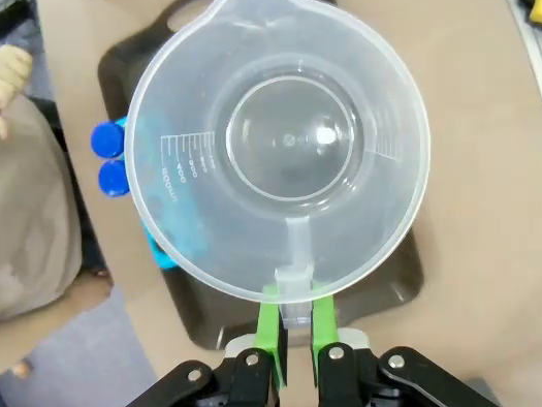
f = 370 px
**Question:** closer one? the spot at pixel (376, 284) / the spot at pixel (80, 363)
Answer in a sentence.
**Answer:** The spot at pixel (376, 284) is closer to the camera.

**Question:** Between the spot at pixel (163, 36) and the spot at pixel (376, 284), what's the distance? No need to be exact. Tell me briefly.
**Answer:** About 39 cm apart.

**Question:** Compute the depth of the spot at pixel (68, 44) in camera coordinates. No need to be exact. Answer in a sentence.
**Answer:** It's about 44 cm away.

**Question:** Work out how far the spot at pixel (470, 344) is from the camera's viewpoint. No need to be exact. Tell me briefly.
**Answer:** Close to 41 cm.

**Question:** Let me know the depth of the spot at pixel (338, 260). No need to be exact. Answer in a sentence.
**Answer:** That's 13 cm.

**Question:** Given the spot at pixel (250, 252) and the spot at pixel (163, 36), return the one farther from the camera. Tell me briefly.
**Answer:** Farther: the spot at pixel (163, 36)

